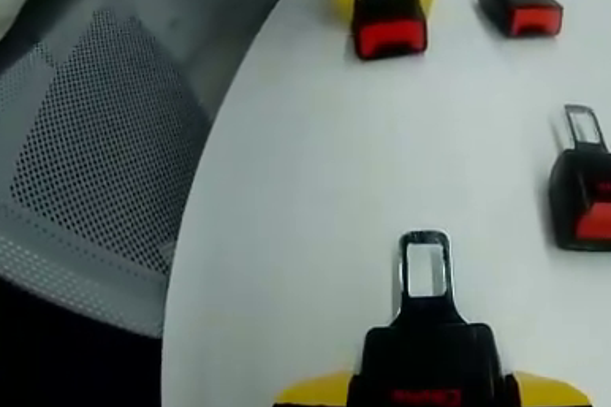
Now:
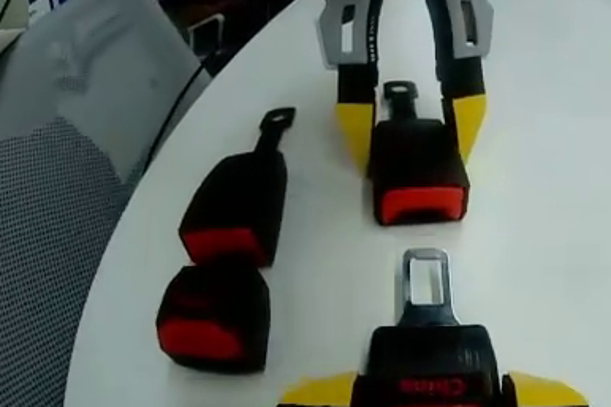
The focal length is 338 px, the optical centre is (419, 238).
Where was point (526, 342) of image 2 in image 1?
[600, 112]
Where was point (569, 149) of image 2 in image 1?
[606, 22]
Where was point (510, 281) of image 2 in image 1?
[582, 81]
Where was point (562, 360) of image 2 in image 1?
out of view
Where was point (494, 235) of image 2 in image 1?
[566, 58]
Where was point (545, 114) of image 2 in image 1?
[586, 0]
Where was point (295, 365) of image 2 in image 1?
[452, 112]
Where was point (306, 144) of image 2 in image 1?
hidden
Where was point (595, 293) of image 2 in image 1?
out of view
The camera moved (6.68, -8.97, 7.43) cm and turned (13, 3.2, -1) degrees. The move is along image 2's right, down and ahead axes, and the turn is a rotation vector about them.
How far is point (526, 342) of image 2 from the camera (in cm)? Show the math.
Match in image 1: (600, 112)
Lens distortion: too large to triangulate
Estimated depth ≈ 15.3 cm
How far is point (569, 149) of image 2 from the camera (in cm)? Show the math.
Match in image 1: (606, 22)
Lens distortion: too large to triangulate
Estimated depth ≈ 24.8 cm
